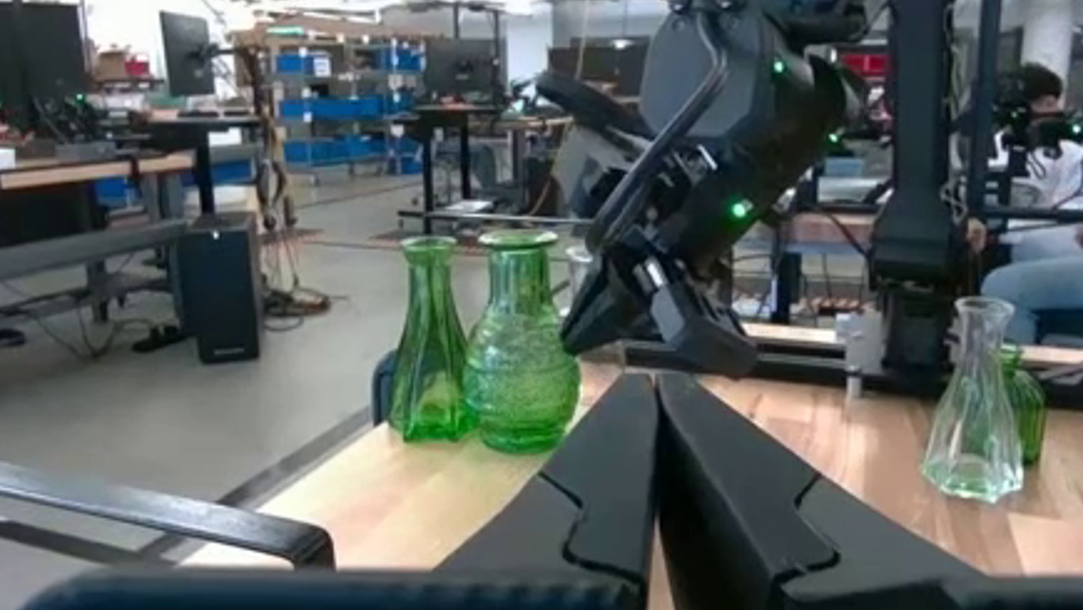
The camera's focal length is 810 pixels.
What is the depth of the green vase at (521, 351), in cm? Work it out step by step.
Real size ≈ 13.9 cm
Endpoints: (521, 230), (521, 451)
Size in pixels = 451 − 230 = 221 px
Depth = focal length × real size ÷ size in pixels = 810 × 13.9 ÷ 221 = 50.9 cm
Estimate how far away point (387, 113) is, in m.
5.345
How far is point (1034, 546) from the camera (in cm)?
48.5
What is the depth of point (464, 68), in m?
5.171
